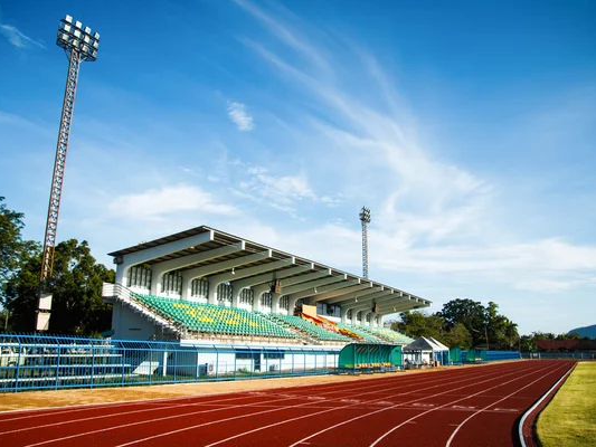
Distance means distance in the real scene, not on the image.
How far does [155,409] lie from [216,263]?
24963 millimetres

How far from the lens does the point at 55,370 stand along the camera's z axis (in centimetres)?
1924

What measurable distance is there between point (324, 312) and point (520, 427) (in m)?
49.2

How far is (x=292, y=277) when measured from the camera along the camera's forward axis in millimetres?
47026

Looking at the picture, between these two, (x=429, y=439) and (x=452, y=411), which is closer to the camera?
(x=429, y=439)

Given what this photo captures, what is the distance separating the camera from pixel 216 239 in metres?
33.7

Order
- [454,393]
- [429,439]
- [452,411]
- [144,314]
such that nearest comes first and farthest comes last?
[429,439]
[452,411]
[454,393]
[144,314]

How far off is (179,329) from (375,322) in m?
48.9

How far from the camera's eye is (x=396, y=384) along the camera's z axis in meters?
25.7

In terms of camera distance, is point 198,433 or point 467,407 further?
point 467,407

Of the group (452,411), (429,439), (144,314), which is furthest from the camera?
(144,314)

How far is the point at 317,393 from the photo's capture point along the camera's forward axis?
791 inches

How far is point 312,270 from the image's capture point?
4692cm

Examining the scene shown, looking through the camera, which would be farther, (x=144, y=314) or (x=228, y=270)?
(x=228, y=270)

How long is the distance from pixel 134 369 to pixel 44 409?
969 cm

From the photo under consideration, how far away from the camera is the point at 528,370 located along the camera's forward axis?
155ft

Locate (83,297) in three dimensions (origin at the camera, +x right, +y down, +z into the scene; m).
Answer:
(-20.41, 7.08, 43.92)

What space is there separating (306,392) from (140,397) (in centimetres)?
717

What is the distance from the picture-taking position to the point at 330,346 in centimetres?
4352

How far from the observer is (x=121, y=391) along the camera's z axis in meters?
19.0

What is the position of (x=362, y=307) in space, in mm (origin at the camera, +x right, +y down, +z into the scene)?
(9472, 12376, 67954)

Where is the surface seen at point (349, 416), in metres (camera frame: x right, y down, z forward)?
(1.46, 5.50, 13.22)

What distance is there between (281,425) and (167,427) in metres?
2.79
